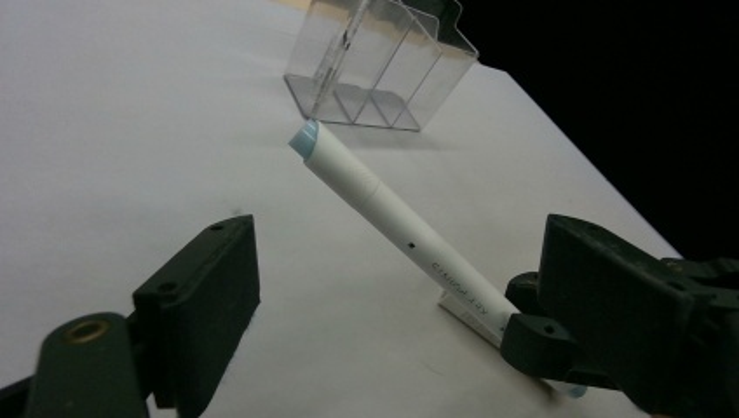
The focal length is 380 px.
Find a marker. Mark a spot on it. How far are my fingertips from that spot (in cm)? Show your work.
Where the fingertips would meet: pixel (401, 234), depth ~ 11.4 cm
Marker: pixel (330, 159), depth ~ 11.3 cm
Ahead = object depth - fingertip depth = 11.3 - 11.4 = -0.1 cm
Right of the fingertips ~ -2.1 cm
Down from the fingertips ~ -2.2 cm
Total distance = sqrt(ahead**2 + right**2 + down**2) = sqrt((-0.1)**2 + (-2.1)**2 + (-2.2)**2) = 3.0 cm
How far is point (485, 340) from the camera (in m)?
0.229
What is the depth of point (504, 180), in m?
0.385
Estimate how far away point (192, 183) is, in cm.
20.0
